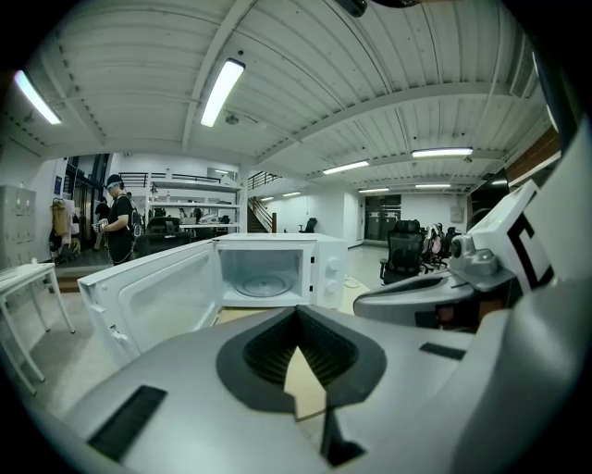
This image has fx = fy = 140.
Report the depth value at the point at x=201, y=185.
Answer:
Roughly 2.44m.
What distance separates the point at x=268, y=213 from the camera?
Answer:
Roughly 6.52m.
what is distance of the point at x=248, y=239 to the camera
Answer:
Roughly 0.43m.
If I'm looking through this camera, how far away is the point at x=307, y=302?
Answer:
Roughly 0.48m.
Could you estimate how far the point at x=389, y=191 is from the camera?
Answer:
Roughly 4.78m.
